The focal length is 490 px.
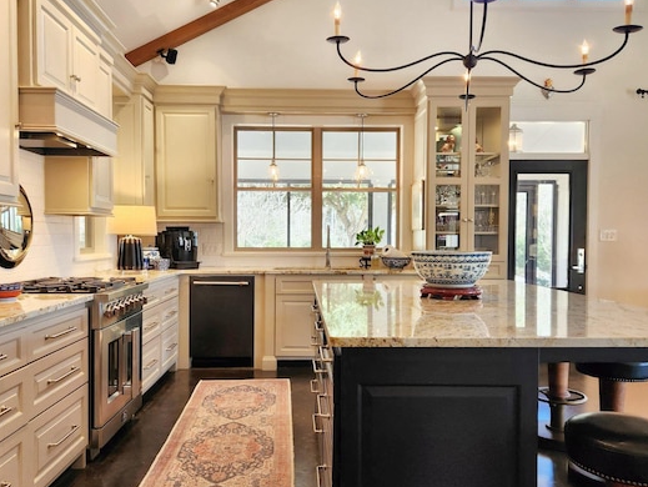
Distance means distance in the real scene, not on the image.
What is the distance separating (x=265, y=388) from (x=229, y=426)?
2.71 ft

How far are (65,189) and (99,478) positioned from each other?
1826 millimetres

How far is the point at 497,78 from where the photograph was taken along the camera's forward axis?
4664 mm

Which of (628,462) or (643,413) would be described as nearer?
(628,462)

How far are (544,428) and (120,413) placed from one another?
8.53 ft

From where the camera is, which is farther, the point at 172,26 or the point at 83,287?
the point at 172,26

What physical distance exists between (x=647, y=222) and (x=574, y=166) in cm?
99

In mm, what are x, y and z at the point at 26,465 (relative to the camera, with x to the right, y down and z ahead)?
(-1209, 901, 1928)

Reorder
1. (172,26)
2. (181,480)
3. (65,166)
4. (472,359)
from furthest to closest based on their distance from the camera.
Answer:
(172,26) > (65,166) > (181,480) > (472,359)

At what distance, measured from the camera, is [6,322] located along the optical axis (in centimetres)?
173

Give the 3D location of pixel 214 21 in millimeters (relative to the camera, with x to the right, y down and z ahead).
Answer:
(-1097, -2202, 4891)

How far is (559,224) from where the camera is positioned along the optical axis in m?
5.21

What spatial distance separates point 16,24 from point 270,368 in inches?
127

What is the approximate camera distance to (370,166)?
5.33 metres

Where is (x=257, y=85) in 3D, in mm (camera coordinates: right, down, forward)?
(-690, -1635, 5102)

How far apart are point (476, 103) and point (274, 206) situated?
2.25 m

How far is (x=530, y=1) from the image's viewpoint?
526 centimetres

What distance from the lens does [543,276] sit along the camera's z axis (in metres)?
5.18

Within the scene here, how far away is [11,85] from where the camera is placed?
2325mm

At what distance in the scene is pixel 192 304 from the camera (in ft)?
14.6

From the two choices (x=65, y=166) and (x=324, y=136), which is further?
(x=324, y=136)

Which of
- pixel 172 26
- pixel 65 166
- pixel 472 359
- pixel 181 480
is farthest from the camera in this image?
pixel 172 26

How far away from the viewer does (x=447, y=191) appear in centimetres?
477
